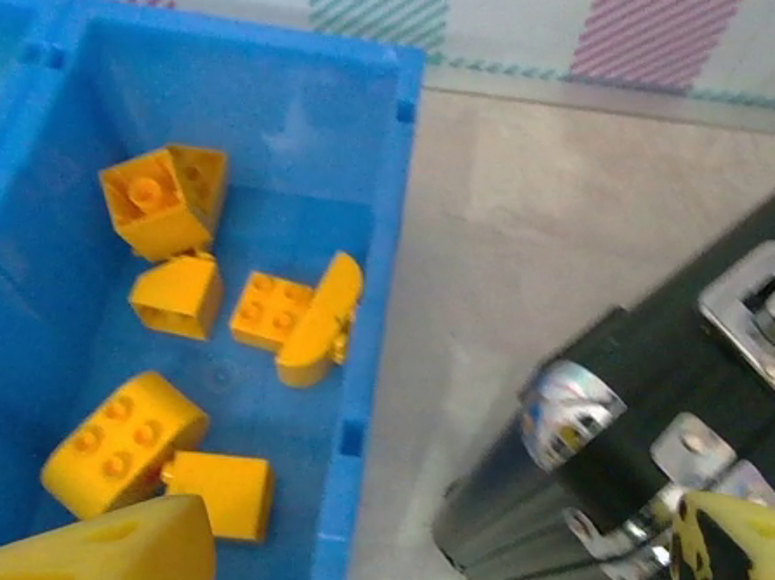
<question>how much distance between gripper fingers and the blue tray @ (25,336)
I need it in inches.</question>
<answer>9.1 in</answer>
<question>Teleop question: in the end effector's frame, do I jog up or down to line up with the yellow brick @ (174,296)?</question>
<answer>Down</answer>
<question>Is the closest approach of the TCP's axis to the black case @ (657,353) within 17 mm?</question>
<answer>No</answer>
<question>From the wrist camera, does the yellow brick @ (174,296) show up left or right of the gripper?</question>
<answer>Left</answer>
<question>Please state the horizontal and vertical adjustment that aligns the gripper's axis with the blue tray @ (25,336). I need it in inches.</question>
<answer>Left: 6.3 in, down: 2.6 in</answer>
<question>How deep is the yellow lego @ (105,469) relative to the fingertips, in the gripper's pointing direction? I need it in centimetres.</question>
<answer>13.8 cm</answer>
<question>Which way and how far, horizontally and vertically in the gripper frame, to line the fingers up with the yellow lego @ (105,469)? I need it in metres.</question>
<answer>Left: 0.132 m, down: 0.116 m</answer>
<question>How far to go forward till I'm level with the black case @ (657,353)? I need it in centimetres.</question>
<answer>4.3 cm</answer>
